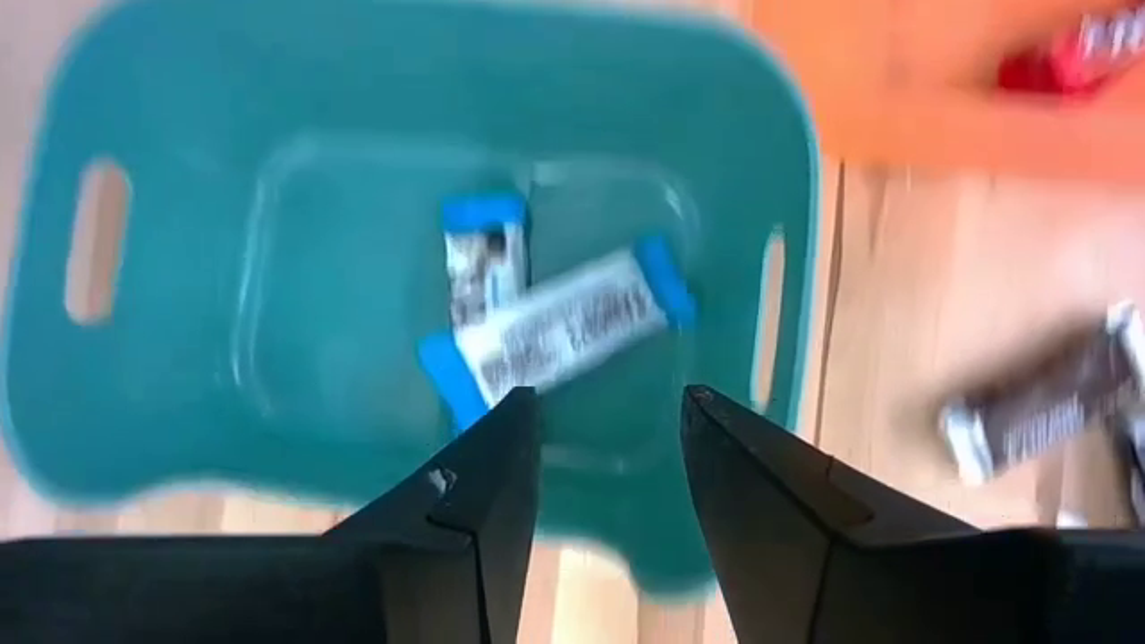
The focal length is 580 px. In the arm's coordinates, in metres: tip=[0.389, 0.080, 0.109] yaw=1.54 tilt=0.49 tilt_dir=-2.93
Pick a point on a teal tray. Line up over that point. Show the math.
Teal tray: at (296, 118)
Going straight down, the gripper lands at: (636, 401)
Error right in the image ≈ -0.123 m
Error up in the image ≈ 0.102 m
Image right, in the arm's axes = (cos(yaw), sin(yaw)) = (cos(1.54), sin(1.54)) = (0.031, 1.000)
Image up, in the arm's axes = (-sin(yaw), cos(yaw)) = (-1.000, 0.031)
Move = error right · image right + error up · image up = -0.123 · (0.031, 1.000) + 0.102 · (-1.000, 0.031) = (-0.106, -0.120) m
Goal = tip + move = (0.389, 0.080) + (-0.106, -0.120) = (0.283, -0.040) m
Length of the move = √((-0.106)² + (-0.120)²) = 0.160 m
Lined up to begin with (within 0.02 m)? 0.160 ≥ 0.02, so no
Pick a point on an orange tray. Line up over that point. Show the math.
Orange tray: at (891, 59)
Going straight down, the gripper lands at: (636, 401)
Error right in the image ≈ 0.097 m
Error up in the image ≈ 0.128 m
Image right, in the arm's axes = (cos(yaw), sin(yaw)) = (cos(1.54), sin(1.54)) = (0.031, 1.000)
Image up, in the arm's axes = (-sin(yaw), cos(yaw)) = (-1.000, 0.031)
Move = error right · image right + error up · image up = 0.097 · (0.031, 1.000) + 0.128 · (-1.000, 0.031) = (-0.125, 0.101) m
Goal = tip + move = (0.389, 0.080) + (-0.125, 0.101) = (0.264, 0.181) m
Length of the move = √((-0.125)² + 0.101²) = 0.161 m
Lined up to begin with (within 0.02 m)? 0.161 ≥ 0.02, so no
